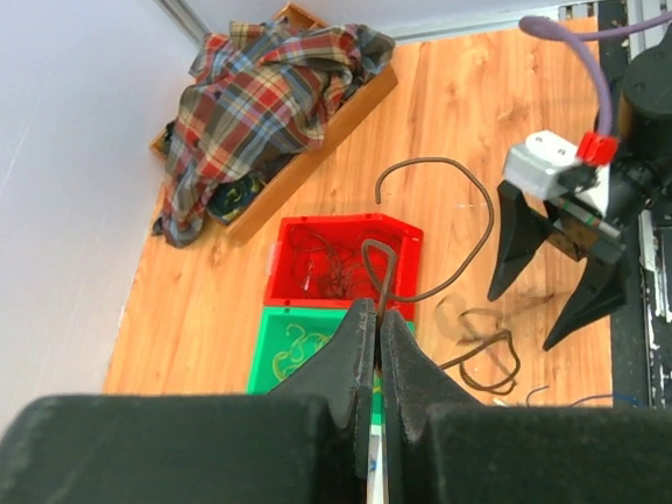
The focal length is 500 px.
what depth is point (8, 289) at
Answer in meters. 0.669 meters
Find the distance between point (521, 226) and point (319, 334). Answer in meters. 0.316 meters
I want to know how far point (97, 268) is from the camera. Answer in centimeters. 78.4 centimeters
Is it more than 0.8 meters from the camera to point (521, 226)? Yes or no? No
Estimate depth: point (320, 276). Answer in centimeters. 69.8 centimeters
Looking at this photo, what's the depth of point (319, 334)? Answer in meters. 0.646 meters
